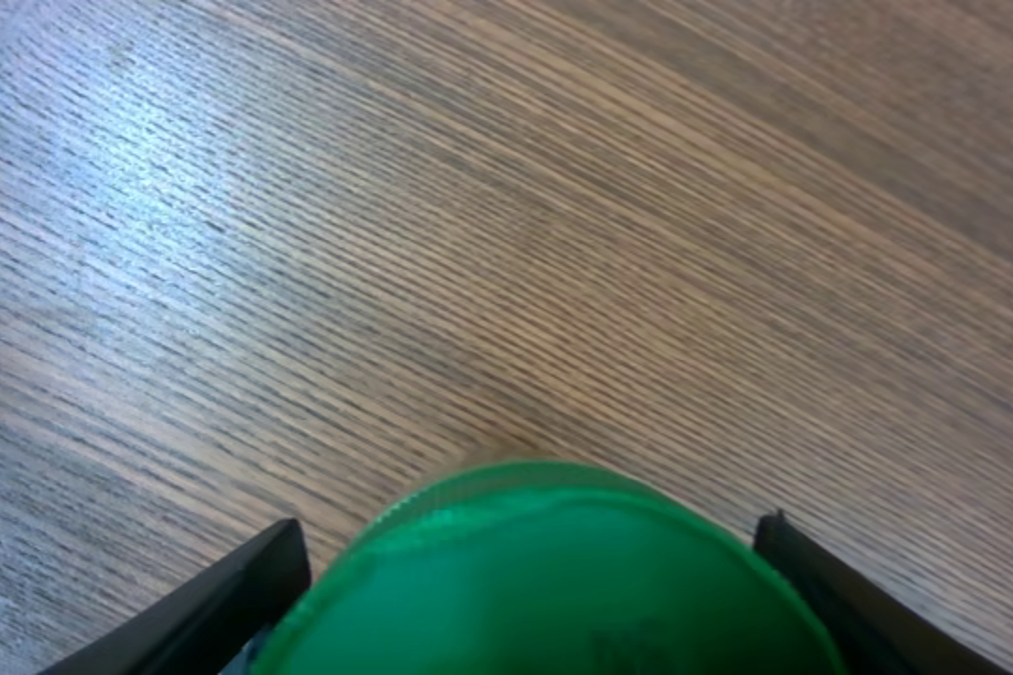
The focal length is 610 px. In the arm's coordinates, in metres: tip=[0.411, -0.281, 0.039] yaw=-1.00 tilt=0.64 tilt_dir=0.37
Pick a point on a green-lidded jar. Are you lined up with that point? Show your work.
Green-lidded jar: at (537, 569)
Going straight down, the gripper lands at: (524, 554)
Error right in the picture ≈ -0.004 m
Error up in the picture ≈ 0.005 m, ignoring height (the point only appears below the landing spot because of the viewpoint)
Picture right, in the arm's axes = (cos(yaw), sin(yaw)) = (cos(-1.00), sin(-1.00)) = (0.540, -0.841)
Picture up, in the arm's axes = (-sin(yaw), cos(yaw)) = (0.841, 0.540)
Move = error right × picture right + error up × picture up = -0.004 × (0.540, -0.841) + 0.005 × (0.841, 0.540) = (0.002, 0.006) m
New position = tip + move = (0.411, -0.281) + (0.002, 0.006) = (0.413, -0.275) m
Length of the move = √(0.002² + 0.006²) = 0.006 m
Lined up (within 0.02 m)? 0.006 < 0.02, so yes
